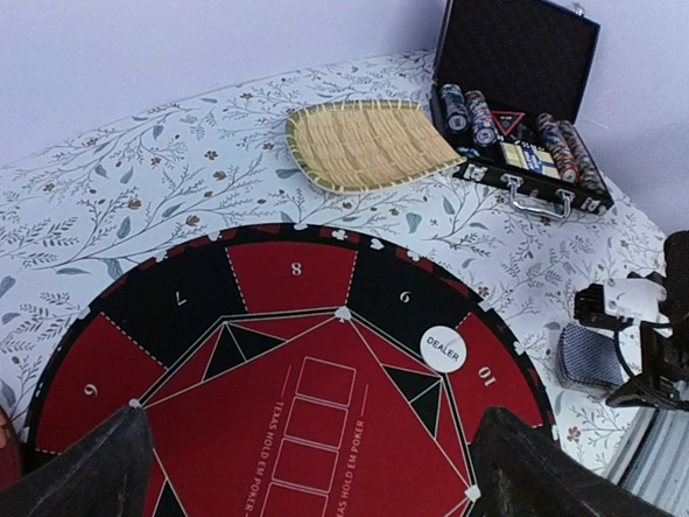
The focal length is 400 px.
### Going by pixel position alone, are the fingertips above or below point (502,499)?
above

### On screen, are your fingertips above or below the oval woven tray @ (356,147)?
below

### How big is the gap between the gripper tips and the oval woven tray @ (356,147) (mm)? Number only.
446

